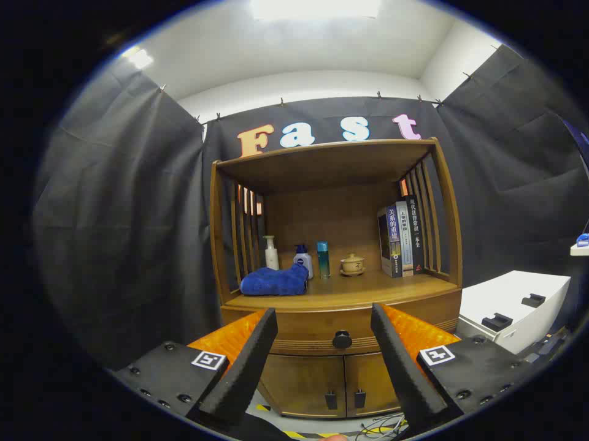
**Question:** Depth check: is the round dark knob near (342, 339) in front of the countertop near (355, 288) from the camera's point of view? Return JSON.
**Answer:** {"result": true}

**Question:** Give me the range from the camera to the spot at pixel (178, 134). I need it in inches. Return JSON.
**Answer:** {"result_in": 47.2}

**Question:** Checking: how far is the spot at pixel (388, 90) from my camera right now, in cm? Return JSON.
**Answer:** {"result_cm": 127.4}

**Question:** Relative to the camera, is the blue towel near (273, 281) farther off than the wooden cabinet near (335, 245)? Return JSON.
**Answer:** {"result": false}

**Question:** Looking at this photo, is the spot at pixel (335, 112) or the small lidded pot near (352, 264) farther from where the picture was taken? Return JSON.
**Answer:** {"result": "spot at pixel (335, 112)"}

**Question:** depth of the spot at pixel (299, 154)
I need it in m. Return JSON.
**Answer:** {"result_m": 0.456}

